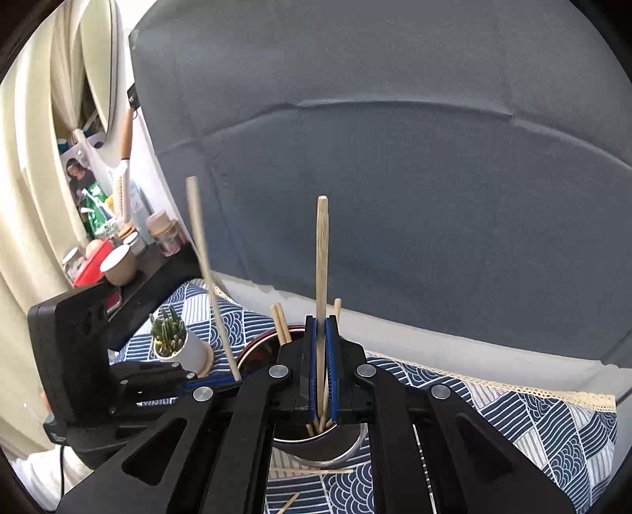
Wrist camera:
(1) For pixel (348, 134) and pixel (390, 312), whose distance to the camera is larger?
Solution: Pixel (390, 312).
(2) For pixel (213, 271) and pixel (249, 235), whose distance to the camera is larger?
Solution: Pixel (213, 271).
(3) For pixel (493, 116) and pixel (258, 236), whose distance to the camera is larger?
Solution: Pixel (258, 236).
